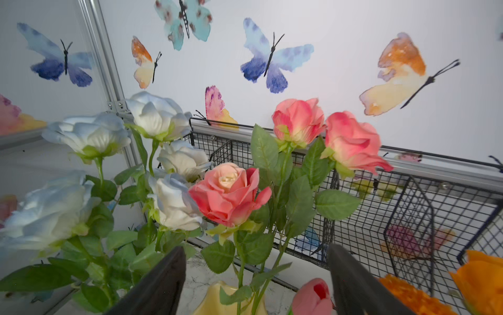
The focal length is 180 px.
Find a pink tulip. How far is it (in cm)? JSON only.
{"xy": [297, 116], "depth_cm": 22.6}
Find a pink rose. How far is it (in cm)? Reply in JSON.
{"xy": [351, 140], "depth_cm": 19.8}
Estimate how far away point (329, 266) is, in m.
0.099
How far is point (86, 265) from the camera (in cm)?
21.5
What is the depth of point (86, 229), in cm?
19.1
